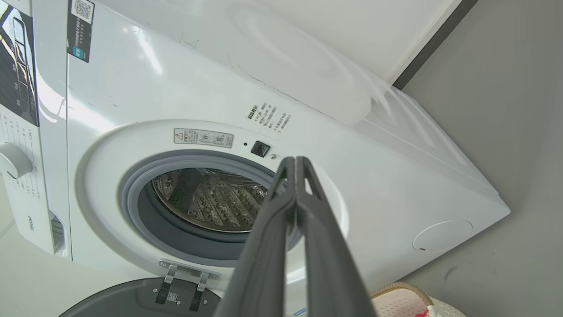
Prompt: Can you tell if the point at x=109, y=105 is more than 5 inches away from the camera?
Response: yes

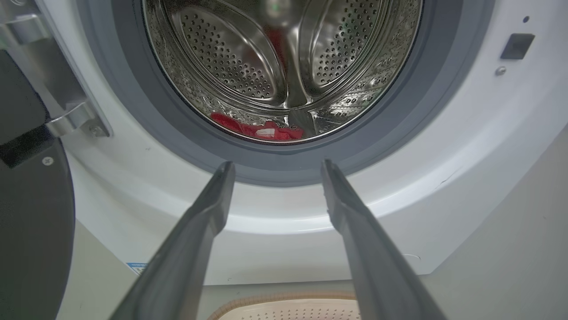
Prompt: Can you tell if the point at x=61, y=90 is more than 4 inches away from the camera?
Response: yes

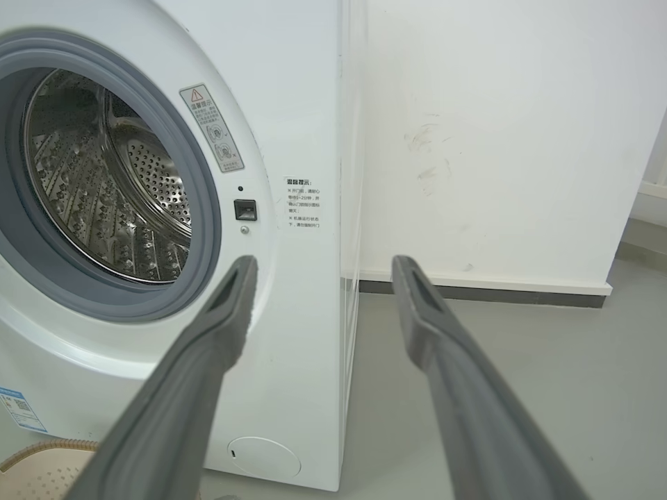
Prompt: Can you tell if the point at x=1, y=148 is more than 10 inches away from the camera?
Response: yes

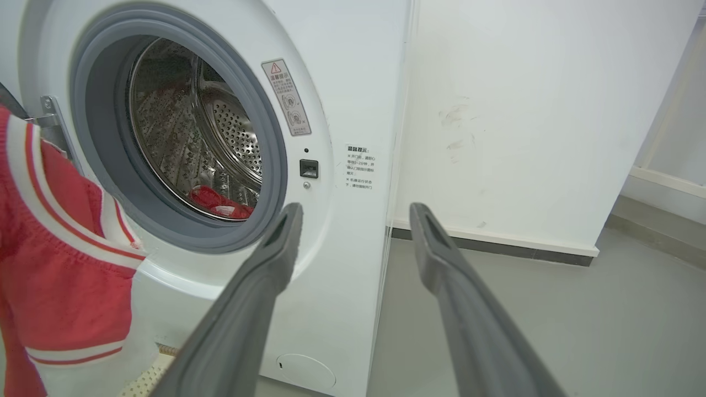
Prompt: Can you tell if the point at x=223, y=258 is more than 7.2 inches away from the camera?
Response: yes

